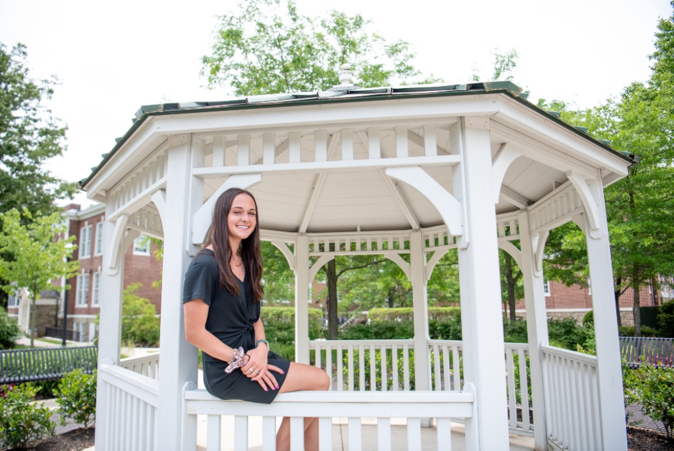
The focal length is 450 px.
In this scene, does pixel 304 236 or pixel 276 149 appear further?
pixel 304 236

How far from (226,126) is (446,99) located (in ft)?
4.46

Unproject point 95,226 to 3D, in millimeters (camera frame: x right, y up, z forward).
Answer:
(-13945, -39, 25750)

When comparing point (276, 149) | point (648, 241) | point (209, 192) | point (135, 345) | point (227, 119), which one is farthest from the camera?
point (135, 345)

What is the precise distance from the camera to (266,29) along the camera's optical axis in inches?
460

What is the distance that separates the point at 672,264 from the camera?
998cm

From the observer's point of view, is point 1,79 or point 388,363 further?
point 1,79

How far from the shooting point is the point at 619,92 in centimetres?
1300

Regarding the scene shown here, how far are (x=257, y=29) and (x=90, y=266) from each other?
19.5 meters

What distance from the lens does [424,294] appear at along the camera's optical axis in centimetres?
617

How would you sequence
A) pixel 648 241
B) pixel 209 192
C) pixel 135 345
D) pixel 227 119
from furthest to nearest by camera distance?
pixel 135 345 → pixel 648 241 → pixel 209 192 → pixel 227 119

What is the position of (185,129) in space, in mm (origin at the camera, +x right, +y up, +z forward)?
(-967, 608, 2836)

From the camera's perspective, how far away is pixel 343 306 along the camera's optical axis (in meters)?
22.2

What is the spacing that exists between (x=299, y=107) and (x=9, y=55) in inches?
873

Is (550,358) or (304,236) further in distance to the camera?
(304,236)

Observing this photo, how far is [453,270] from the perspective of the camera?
14.7 metres

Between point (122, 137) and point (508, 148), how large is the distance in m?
2.81

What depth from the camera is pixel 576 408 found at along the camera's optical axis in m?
3.96

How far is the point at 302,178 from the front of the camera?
5.19 m

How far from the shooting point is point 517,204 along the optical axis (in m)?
4.99

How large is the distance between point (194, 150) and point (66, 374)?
537cm

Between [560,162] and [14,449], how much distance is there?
680 centimetres

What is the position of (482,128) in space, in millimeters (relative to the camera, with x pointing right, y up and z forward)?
(902, 601, 2768)
